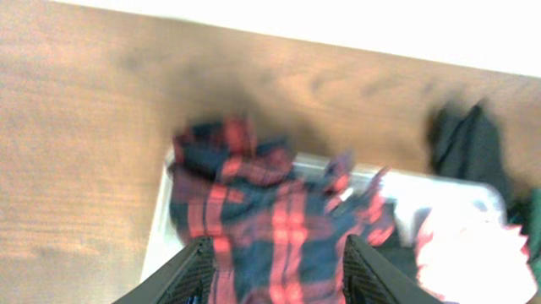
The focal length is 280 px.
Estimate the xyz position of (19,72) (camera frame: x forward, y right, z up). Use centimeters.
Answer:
(34.6, -32.1, 10.3)

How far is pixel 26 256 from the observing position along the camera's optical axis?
0.300 metres

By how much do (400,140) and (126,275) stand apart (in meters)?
0.469

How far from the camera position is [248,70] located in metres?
0.443

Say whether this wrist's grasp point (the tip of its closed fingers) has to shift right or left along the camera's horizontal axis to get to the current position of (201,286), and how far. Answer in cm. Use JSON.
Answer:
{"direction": "left", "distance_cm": 2.0}

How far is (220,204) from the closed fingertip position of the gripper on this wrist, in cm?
18.7

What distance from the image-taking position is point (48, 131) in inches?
13.34

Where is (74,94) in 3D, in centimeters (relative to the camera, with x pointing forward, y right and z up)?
(35.8, -26.0, 7.8)

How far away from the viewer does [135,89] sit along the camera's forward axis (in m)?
0.383

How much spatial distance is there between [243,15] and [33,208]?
1.290ft

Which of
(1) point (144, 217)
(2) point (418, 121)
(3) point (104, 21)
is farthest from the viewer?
(2) point (418, 121)

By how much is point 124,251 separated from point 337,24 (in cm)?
48.0

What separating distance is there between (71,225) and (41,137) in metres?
0.117

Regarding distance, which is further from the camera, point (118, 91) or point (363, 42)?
point (363, 42)

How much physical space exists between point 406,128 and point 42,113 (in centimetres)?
56.1

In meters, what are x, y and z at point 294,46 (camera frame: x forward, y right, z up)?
(0.481, 0.039, 0.188)

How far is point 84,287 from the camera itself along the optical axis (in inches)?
12.09

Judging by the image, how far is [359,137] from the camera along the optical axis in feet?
1.540

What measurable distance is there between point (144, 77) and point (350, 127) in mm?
332

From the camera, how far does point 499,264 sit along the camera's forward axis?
0.437 meters

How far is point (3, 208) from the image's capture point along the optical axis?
30.5 centimetres

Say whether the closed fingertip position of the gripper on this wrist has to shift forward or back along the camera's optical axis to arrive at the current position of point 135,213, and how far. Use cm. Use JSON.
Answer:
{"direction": "forward", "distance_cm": 24.7}

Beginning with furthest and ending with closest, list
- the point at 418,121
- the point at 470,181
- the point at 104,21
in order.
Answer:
1. the point at 418,121
2. the point at 470,181
3. the point at 104,21

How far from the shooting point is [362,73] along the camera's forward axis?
1.667 feet

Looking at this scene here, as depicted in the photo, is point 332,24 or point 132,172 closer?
point 132,172

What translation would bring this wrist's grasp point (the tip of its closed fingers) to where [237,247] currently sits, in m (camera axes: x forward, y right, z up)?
(0.181, -0.033, -0.062)

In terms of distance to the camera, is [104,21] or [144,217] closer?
[144,217]
